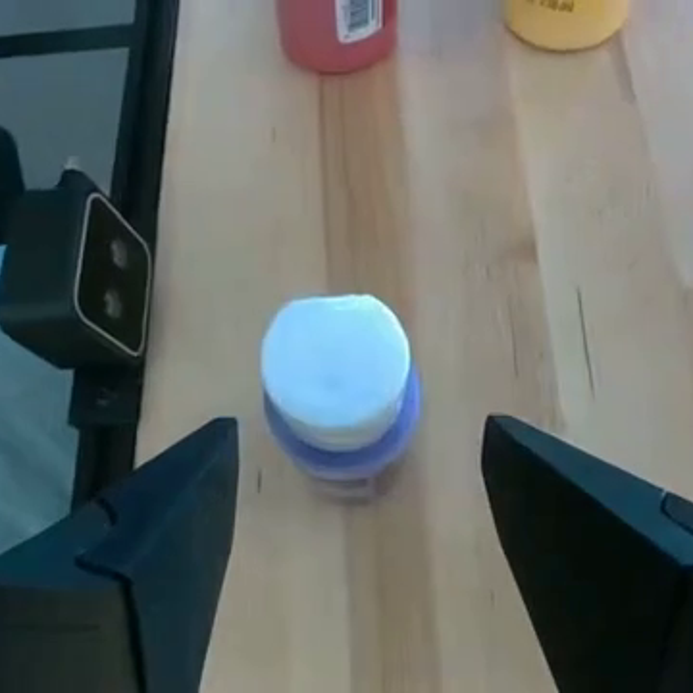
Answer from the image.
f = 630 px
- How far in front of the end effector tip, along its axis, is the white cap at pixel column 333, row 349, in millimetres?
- 8 millimetres
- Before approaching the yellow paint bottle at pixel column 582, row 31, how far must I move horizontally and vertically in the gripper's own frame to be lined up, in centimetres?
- right: 9.2 centimetres, then up: 8.2 centimetres
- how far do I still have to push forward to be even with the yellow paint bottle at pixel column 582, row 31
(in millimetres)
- 172 millimetres
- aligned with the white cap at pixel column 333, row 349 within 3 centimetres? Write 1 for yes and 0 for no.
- 1
